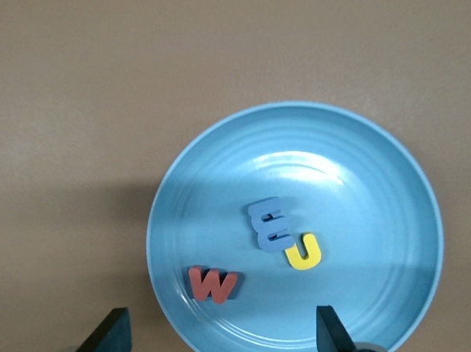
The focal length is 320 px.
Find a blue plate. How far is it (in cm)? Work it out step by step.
Position in the image: (350, 187)
Edge pixels: (157, 298), (428, 184)
Apparent size = √((428 - 157)² + (298 - 184)²) = 294 px
True size ≈ 19.6 cm
Depth = focal length × true size / apparent size = 320 × 19.6 / 294 = 21.3 cm
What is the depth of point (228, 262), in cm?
23.3
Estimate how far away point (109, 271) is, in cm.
24.5
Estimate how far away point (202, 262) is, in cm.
23.3
